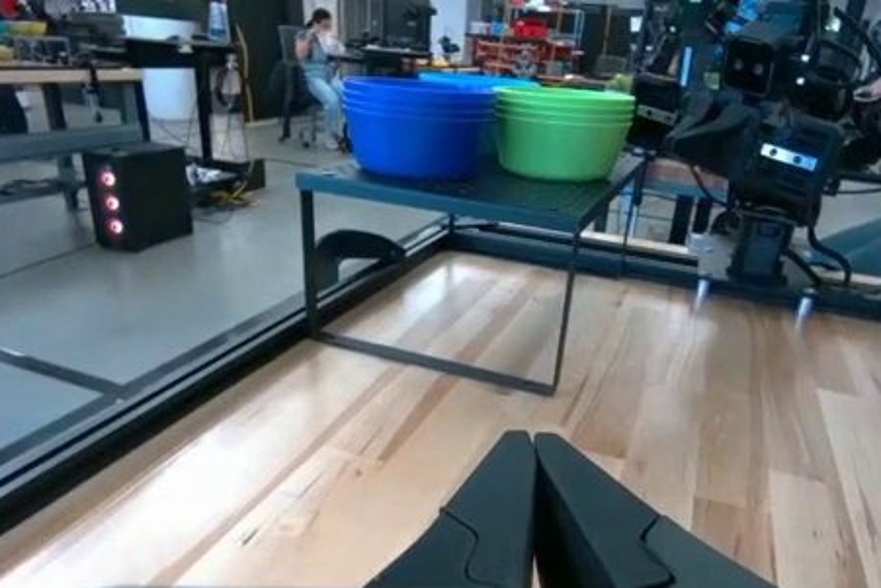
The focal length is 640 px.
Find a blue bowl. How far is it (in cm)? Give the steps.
Position in the image: (424, 145)
Edges: (352, 141), (478, 151)
Size in the image = sqrt((478 - 352)**2 + (151 - 141)**2) = 126 px
Physical size ~ 9.3 cm
Depth = focal length * physical size / size in the image = 640 * 9.3 / 126 = 47.2 cm
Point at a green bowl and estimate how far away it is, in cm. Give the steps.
Position in the image: (563, 153)
Edges: (499, 146), (618, 154)
Size in the image = sqrt((618 - 499)**2 + (154 - 146)**2) = 119 px
Physical size ~ 9.6 cm
Depth = focal length * physical size / size in the image = 640 * 9.6 / 119 = 51.6 cm
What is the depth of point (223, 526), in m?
0.325
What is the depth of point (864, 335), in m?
0.632
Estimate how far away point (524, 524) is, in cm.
7.1
